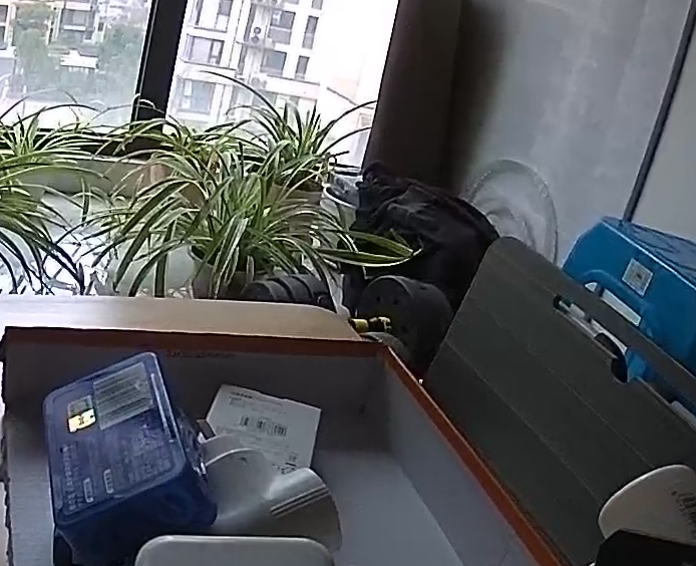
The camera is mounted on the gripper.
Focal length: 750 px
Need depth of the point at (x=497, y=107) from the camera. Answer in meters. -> Approx. 1.78 m.
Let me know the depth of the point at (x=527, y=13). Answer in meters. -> Approx. 1.71 m.
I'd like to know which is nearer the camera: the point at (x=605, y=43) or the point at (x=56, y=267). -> The point at (x=56, y=267).
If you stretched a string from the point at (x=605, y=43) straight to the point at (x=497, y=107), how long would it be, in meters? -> Approx. 0.37 m.
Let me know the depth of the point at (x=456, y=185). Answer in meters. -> Approx. 1.90 m.
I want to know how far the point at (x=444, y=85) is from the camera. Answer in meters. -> Approx. 1.86 m.
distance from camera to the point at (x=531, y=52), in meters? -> Approx. 1.69 m.
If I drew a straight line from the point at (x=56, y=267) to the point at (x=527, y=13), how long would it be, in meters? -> Approx. 1.23 m.
